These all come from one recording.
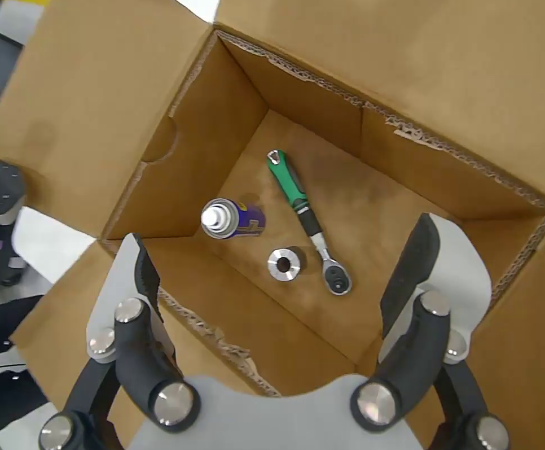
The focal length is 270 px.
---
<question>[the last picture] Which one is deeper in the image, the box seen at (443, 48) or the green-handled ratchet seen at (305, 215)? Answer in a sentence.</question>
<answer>The green-handled ratchet lies farther out.</answer>
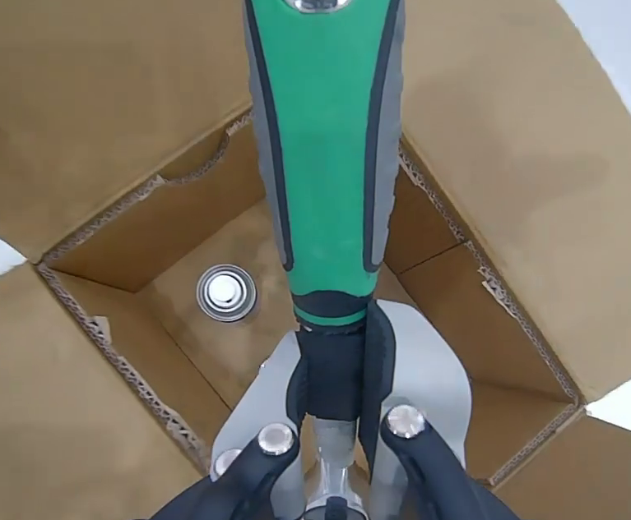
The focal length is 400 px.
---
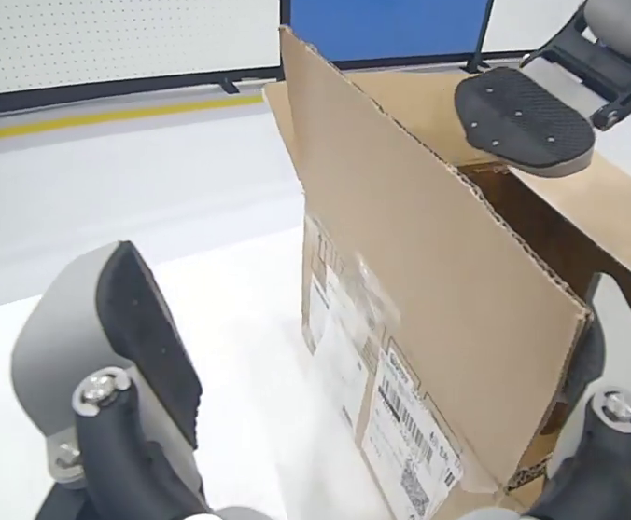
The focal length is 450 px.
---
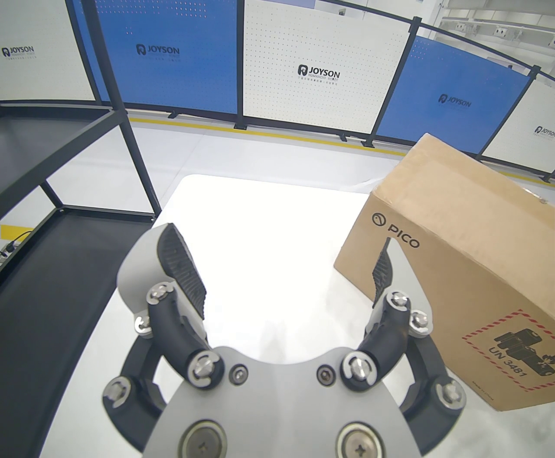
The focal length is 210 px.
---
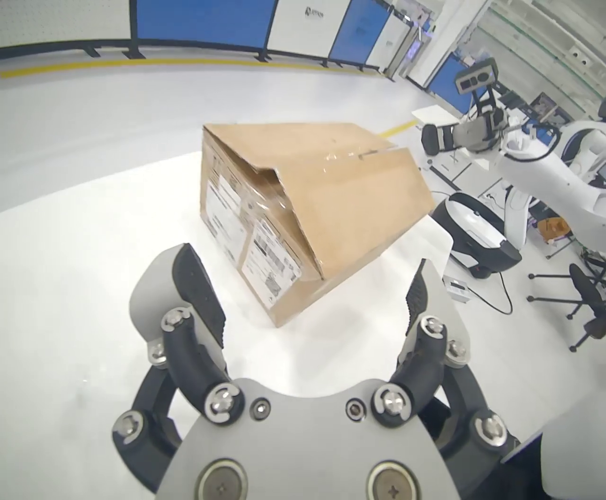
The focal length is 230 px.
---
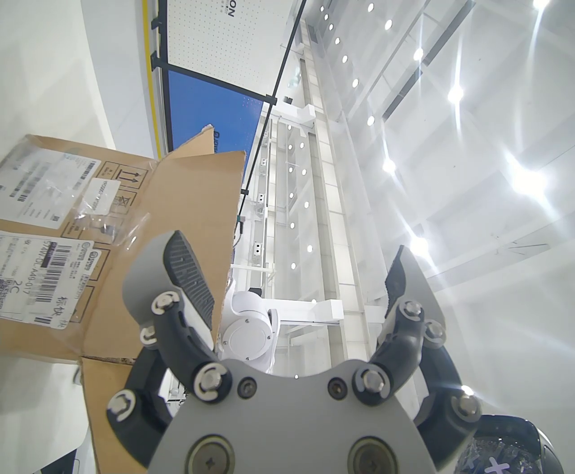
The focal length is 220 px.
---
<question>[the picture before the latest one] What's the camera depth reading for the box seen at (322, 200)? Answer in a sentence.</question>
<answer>The depth is 241 mm.</answer>
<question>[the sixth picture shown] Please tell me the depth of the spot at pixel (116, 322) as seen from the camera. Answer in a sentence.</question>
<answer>I'd say 173 mm.</answer>
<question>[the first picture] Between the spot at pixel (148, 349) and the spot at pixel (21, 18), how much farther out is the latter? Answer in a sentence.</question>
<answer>The spot at pixel (21, 18) is farther by 1469 mm.</answer>
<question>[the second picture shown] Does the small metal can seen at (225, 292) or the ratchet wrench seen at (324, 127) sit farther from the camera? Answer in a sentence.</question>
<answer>It would be the small metal can.</answer>
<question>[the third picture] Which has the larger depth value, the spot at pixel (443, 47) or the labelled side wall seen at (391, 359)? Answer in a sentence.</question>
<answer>My answer is the spot at pixel (443, 47).</answer>
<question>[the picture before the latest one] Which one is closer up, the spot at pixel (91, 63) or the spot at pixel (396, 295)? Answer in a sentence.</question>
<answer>The spot at pixel (396, 295) sits closer.</answer>
